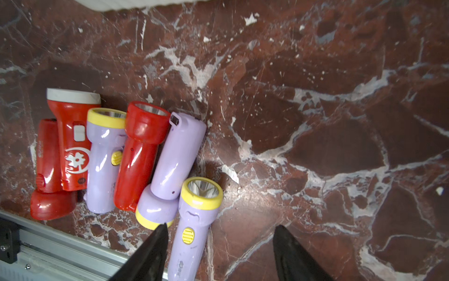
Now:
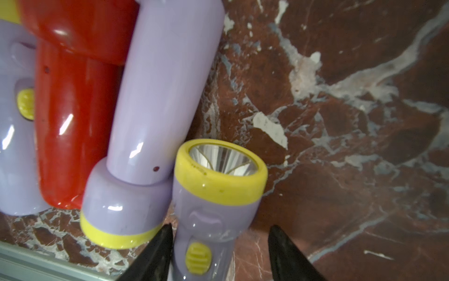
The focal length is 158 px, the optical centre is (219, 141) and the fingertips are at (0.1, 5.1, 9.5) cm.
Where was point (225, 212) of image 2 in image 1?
[201, 212]
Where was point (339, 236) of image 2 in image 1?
[268, 233]
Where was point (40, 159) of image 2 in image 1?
[118, 183]
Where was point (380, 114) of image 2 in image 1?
[281, 170]
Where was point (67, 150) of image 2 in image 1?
[132, 180]
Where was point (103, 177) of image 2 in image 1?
[148, 194]
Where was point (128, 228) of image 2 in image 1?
[159, 219]
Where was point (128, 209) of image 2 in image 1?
[159, 210]
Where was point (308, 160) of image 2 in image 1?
[249, 190]
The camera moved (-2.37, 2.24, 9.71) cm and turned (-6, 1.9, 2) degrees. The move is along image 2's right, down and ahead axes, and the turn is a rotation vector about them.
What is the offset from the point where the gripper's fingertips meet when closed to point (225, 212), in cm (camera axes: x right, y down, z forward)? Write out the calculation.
Match in image 1: (201, 212)
Lens distortion: small, but non-square pixels can throw off triangulation
Depth: about 6.4 cm
Right of the camera: about 0.2 cm
Down from the camera: about 2.7 cm
Offset = (right, down, depth) - fingertips = (0.2, 2.7, 6.4) - (0.1, 5.1, 9.5) = (0.1, -2.4, -3.1) cm
Between the fingers? no
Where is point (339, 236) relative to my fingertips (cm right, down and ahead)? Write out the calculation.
Match in image 1: (268, 233)
Lens distortion: small
Without the rotation = (268, 233) rotated by (6, -1.9, -2) degrees = (263, 210)
Parallax in x = 263 - 339 = -76 px
Pixels from centre = 263 - 219 = 44 px
Depth = (focal length * move right - pixels from centre * move ahead) / parallax = (158 * (-2.37) - 44 * 9.71) / (-76) = (-374.46 - 427.24) / (-76) = -801.7 / (-76) = 10.5 cm
Right of the camera: about 8.0 cm
Down from the camera: about 5.9 cm
Offset = (right, down, depth) - fingertips = (8.0, 5.9, 10.5) - (0.1, 5.1, 9.5) = (7.9, 0.8, 1.0) cm
Between the fingers? no
